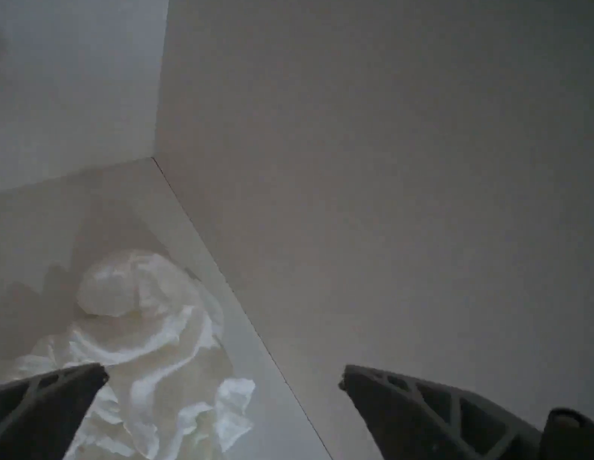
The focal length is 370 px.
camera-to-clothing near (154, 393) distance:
269 millimetres
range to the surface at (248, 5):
263 millimetres
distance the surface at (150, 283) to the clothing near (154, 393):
95 millimetres
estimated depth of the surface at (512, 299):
179 millimetres
